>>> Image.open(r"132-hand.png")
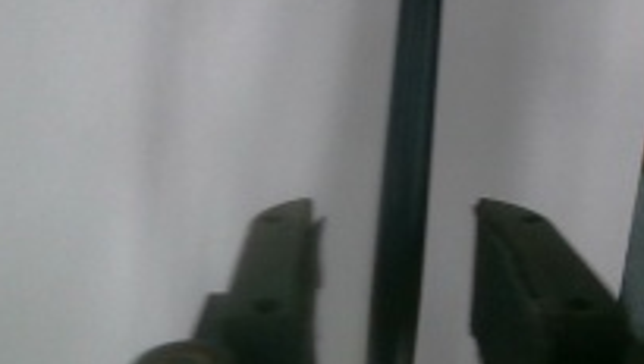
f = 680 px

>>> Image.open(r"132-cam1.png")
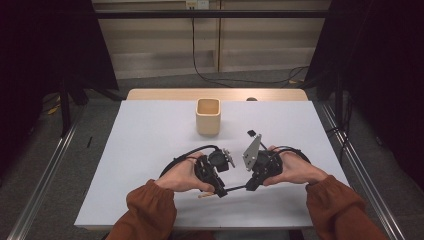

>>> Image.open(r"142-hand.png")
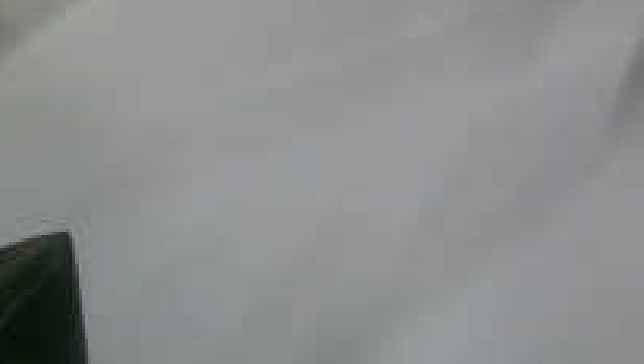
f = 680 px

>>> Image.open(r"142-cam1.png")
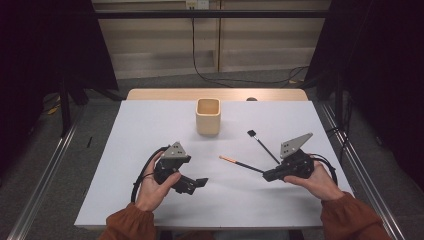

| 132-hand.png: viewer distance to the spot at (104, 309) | 146 mm. |
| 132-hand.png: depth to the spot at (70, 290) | 145 mm. |
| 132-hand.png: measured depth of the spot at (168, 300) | 150 mm. |
